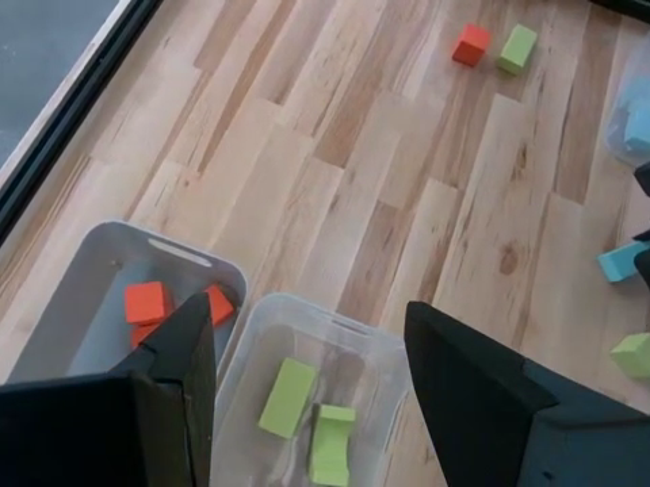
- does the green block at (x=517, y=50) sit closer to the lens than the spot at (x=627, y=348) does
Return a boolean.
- False
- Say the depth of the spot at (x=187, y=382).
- Approximately 2.5 inches.
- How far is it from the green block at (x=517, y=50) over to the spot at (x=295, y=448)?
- Approximately 20.5 inches.
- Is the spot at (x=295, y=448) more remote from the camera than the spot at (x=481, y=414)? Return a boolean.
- True
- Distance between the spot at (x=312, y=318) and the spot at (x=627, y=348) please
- Approximately 12.3 inches.
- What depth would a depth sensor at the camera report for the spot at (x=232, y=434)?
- Approximately 14.6 inches.
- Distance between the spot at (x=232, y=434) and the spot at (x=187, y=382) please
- Approximately 13.5 inches.
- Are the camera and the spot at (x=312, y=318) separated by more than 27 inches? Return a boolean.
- False
